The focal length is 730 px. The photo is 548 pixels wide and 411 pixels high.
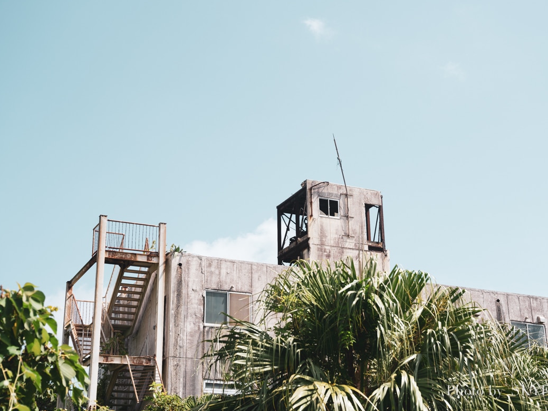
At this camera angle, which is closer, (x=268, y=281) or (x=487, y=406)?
(x=487, y=406)

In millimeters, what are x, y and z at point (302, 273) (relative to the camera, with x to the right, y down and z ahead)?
(455, 1087, 11704)

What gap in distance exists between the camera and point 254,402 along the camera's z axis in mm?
10902

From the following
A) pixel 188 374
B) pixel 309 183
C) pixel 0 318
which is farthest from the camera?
pixel 309 183

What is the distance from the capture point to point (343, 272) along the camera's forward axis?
11422mm

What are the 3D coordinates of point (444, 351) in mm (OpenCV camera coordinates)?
(2429, 2069, 10413)

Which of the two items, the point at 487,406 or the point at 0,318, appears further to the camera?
the point at 487,406

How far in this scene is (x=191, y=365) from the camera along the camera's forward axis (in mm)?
20570

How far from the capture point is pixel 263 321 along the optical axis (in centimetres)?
1146

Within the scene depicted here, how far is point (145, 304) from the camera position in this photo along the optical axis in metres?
23.3

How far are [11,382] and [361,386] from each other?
19.3ft

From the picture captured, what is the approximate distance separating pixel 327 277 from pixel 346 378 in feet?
5.04

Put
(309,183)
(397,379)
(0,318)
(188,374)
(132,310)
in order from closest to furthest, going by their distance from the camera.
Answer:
(0,318) < (397,379) < (188,374) < (132,310) < (309,183)

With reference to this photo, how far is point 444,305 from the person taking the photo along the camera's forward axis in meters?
11.0

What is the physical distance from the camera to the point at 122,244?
855 inches

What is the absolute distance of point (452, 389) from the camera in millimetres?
10453

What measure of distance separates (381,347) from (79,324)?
14.1 meters

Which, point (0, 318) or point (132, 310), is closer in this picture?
point (0, 318)

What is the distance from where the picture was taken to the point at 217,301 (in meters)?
21.7

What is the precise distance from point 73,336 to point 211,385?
14.8ft

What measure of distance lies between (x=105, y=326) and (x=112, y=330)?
193 centimetres

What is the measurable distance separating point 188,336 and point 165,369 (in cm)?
110

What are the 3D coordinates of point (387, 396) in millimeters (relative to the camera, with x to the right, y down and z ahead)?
(1577, 2643, 10142)
